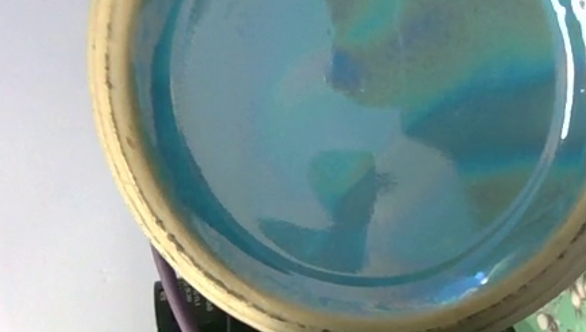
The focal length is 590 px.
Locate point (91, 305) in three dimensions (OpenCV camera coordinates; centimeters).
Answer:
(-25.0, 17.7, 76.3)

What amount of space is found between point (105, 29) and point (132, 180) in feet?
0.069

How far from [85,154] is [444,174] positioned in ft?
2.385

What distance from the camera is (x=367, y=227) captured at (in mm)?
91

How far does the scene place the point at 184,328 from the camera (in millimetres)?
312

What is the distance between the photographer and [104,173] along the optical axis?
768 millimetres

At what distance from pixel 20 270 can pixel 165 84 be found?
0.740 metres

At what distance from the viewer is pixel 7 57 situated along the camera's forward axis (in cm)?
74.8

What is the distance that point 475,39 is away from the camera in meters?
0.085

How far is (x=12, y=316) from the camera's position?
0.749 metres

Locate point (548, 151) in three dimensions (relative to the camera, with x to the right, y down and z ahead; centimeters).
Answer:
(3.9, -0.2, 8.4)

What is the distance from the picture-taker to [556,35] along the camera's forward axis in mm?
81

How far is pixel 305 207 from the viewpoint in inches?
3.61

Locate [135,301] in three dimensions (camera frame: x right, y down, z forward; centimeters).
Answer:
(-19.9, 17.5, 77.4)

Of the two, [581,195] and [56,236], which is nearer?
[581,195]

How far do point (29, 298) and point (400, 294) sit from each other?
756 mm

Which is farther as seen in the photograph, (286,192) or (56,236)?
(56,236)

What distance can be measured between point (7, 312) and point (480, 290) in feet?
2.545

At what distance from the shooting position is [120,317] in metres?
0.770

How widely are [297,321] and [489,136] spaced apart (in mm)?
41

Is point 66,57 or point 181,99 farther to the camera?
point 66,57
